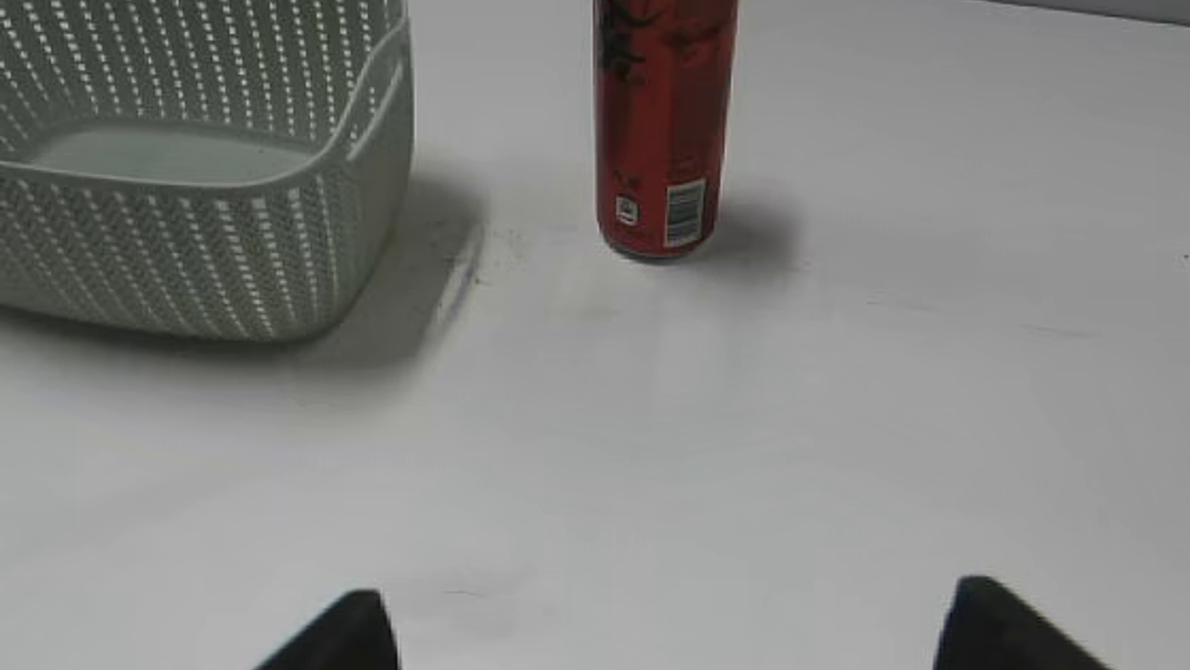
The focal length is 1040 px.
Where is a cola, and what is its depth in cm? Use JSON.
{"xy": [670, 113], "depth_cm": 40.4}
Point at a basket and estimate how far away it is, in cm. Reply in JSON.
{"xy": [213, 166], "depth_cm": 48.7}
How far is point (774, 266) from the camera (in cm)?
46.5
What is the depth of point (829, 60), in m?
0.57
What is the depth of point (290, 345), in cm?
42.1
